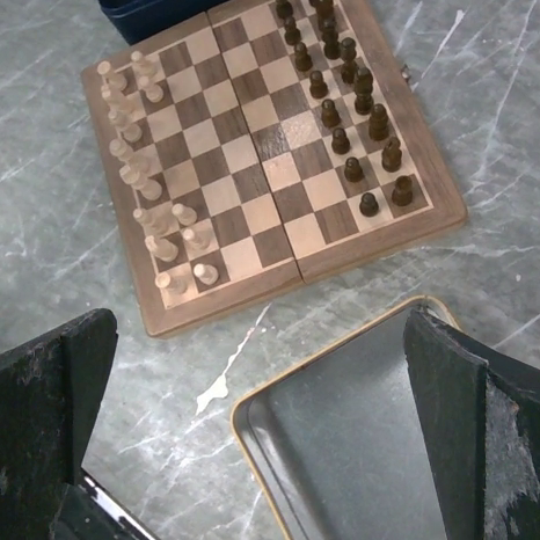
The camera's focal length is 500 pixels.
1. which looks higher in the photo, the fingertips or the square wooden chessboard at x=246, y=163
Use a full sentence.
The square wooden chessboard at x=246, y=163 is higher in the photo.
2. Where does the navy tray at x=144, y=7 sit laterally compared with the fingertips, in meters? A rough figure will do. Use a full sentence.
The side-to-side move that centers the gripper on the navy tray at x=144, y=7 is 0.12 m to the left.
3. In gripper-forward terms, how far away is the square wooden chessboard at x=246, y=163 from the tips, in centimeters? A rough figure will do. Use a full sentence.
Looking down the gripper's axis, the fingertips are behind the square wooden chessboard at x=246, y=163 by 27 cm.
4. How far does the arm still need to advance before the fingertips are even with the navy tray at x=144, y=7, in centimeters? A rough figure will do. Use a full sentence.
Only counting the approach direction, the navy tray at x=144, y=7 is forward of the fingertip plane by 41 cm.
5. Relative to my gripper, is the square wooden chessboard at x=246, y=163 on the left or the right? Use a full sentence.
To line up with the square wooden chessboard at x=246, y=163, the gripper must shift left.
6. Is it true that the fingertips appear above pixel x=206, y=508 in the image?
Yes.
